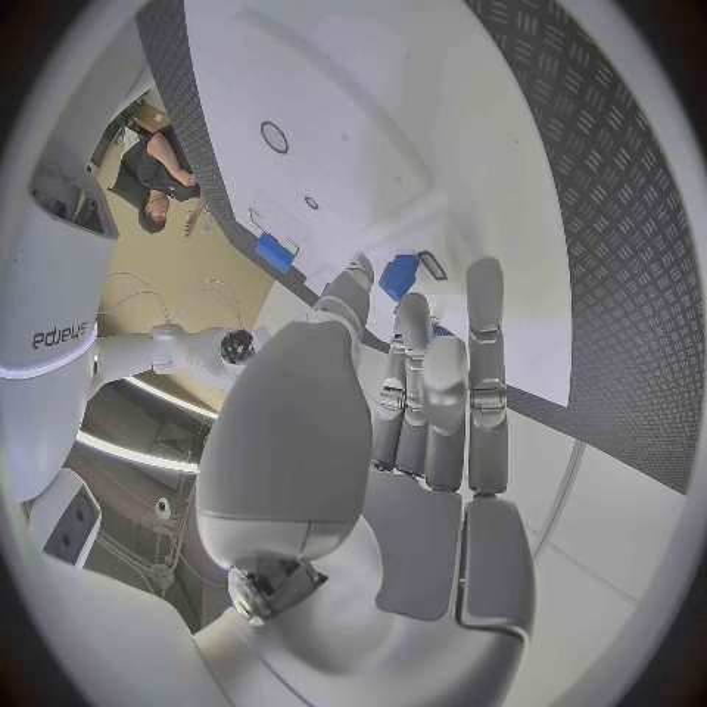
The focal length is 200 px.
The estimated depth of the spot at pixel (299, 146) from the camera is 3.6 inches.
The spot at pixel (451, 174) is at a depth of 2.8 inches.
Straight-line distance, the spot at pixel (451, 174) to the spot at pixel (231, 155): 7.6 inches.
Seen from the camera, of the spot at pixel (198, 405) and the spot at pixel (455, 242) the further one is the spot at pixel (198, 405).
